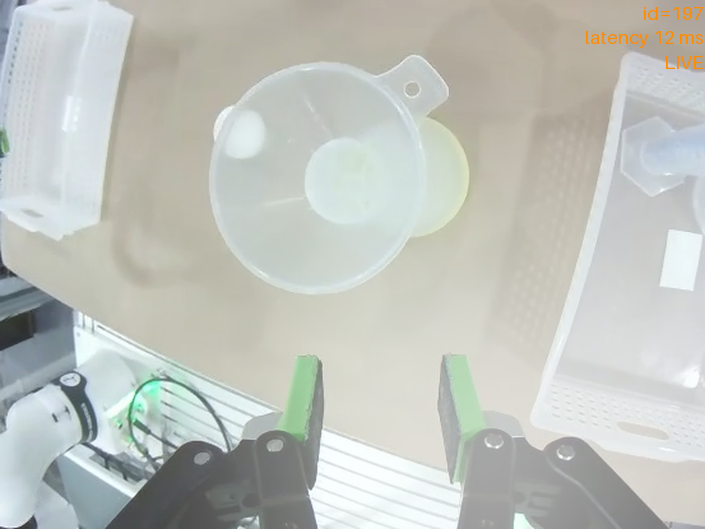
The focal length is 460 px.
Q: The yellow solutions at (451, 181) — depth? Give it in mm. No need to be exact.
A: Approx. 357 mm.
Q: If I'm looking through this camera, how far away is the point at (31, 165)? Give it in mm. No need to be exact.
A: Approx. 567 mm.
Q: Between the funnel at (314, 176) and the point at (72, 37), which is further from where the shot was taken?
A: The point at (72, 37).
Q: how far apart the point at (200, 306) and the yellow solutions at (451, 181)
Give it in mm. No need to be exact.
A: Approx. 313 mm.
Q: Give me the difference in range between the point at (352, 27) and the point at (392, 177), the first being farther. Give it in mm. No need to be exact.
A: Approx. 153 mm.
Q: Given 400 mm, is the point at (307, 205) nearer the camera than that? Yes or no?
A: Yes.
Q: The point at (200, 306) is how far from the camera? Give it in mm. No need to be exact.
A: Approx. 505 mm.
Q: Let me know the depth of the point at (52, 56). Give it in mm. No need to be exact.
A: Approx. 522 mm.
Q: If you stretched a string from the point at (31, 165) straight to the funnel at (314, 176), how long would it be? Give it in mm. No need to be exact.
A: Approx. 574 mm.
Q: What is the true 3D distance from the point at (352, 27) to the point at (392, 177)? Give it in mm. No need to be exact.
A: Approx. 232 mm.
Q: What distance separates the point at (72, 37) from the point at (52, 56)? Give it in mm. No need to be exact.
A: Approx. 50 mm.
